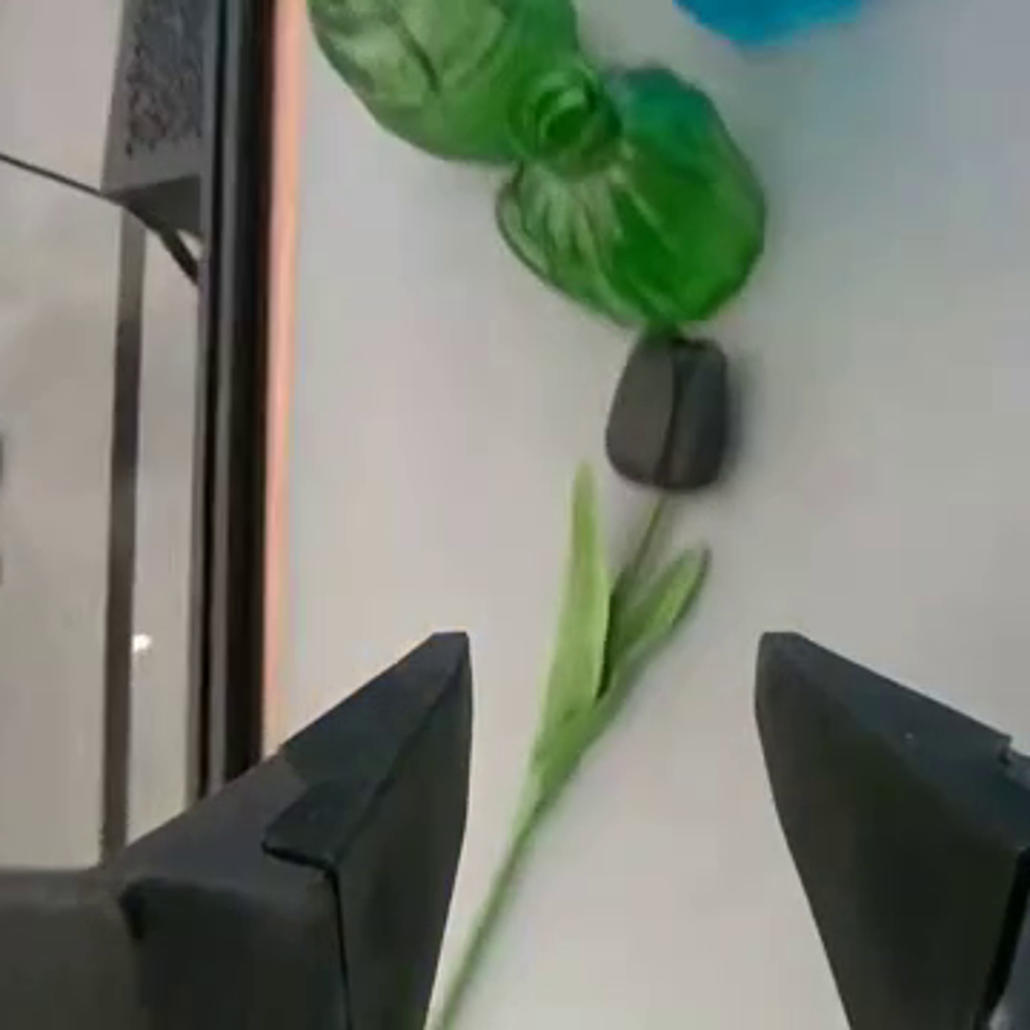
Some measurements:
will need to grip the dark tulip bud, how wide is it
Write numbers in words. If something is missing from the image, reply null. three centimetres
